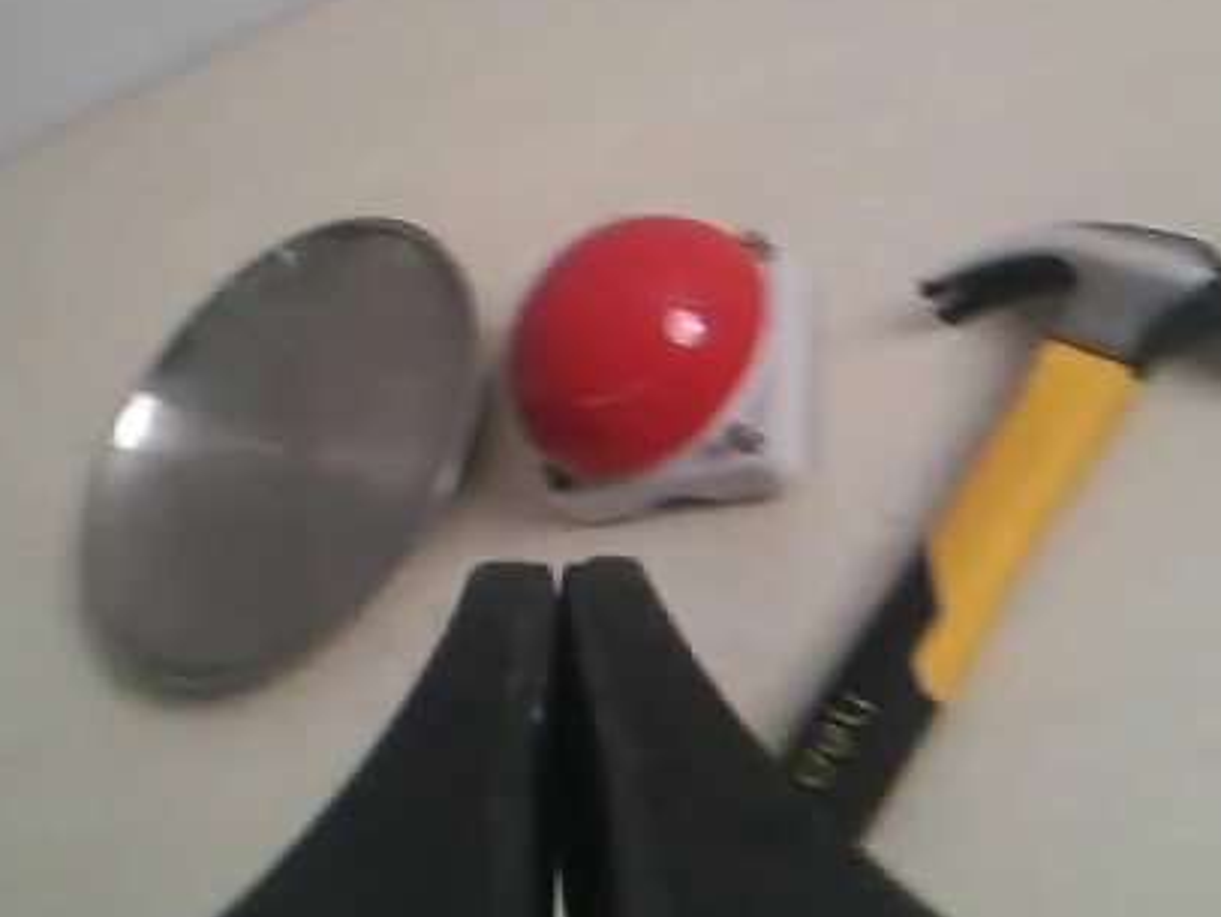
Before the grasp: does the red button fit within a 5 centimeters grip aperture? Answer yes or no.
Answer: no
